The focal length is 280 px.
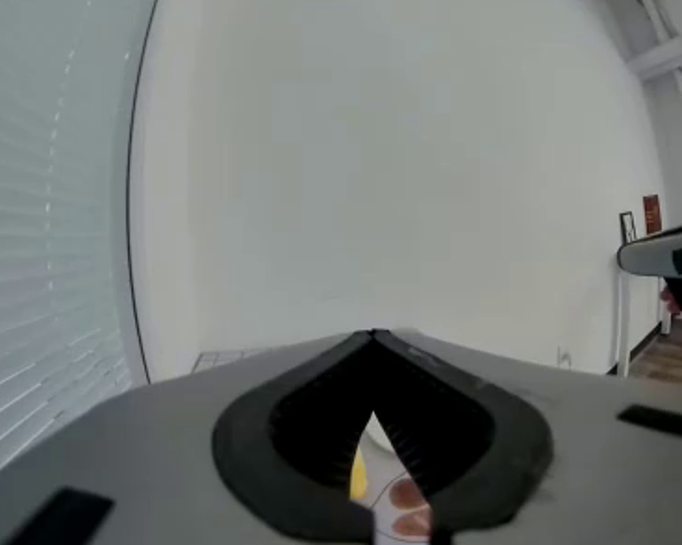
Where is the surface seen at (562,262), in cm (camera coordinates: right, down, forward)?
(89.4, 0.3, 95.8)

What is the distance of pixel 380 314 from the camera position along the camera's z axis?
0.816 metres

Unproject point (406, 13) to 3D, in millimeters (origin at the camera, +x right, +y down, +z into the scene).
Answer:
(219, -874, 676)

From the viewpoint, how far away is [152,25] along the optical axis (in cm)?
34.5

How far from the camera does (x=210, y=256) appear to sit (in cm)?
70.4

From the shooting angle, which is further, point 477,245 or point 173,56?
point 477,245

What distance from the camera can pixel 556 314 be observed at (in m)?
0.983

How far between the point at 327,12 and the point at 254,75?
0.330m

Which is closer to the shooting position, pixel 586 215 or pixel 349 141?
pixel 349 141

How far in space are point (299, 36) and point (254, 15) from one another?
0.158 m

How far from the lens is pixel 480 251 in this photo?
854mm

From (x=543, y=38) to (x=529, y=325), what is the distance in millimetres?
1308

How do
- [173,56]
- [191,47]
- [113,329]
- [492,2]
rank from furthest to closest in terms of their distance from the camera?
[492,2] → [191,47] → [173,56] → [113,329]

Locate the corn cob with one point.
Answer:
[356,473]

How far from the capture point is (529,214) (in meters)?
0.885

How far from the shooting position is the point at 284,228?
0.727 meters

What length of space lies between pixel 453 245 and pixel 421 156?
295 mm

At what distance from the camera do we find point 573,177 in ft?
3.025
